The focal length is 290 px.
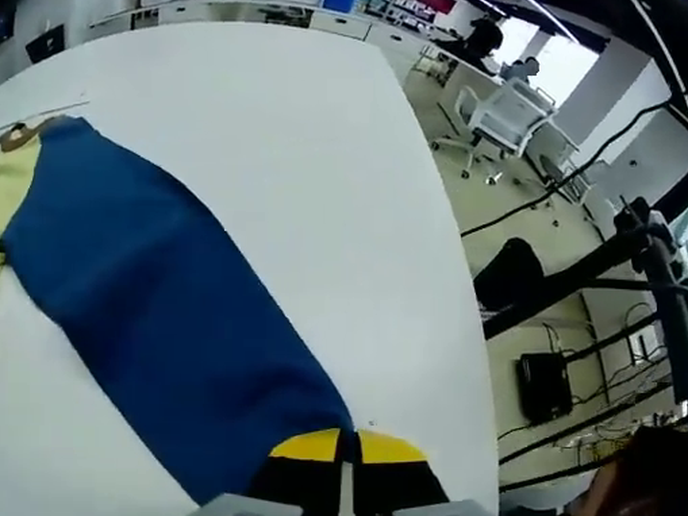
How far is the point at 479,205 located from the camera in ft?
5.701

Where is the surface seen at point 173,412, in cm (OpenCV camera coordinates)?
(-7.3, 6.3, 9.1)

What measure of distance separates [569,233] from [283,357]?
323.9cm

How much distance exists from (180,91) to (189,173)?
6.95 inches

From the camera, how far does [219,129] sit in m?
0.223

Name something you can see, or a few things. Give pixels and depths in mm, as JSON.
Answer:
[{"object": "blue sleeve", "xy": [157, 330], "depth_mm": 111}]

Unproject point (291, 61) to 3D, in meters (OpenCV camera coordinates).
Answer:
(-0.085, -0.331, 0.385)

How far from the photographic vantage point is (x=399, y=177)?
9.90 inches

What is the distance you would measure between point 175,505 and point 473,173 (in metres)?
2.351

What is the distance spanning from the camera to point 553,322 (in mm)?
1405

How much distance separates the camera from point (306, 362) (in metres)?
0.127

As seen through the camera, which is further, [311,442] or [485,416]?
[485,416]

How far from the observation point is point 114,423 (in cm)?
8.2

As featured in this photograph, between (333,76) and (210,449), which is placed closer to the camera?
(210,449)

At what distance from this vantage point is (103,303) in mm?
107

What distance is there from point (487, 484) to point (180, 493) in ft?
0.555

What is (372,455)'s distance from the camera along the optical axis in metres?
0.078

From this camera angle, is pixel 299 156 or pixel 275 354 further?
pixel 299 156
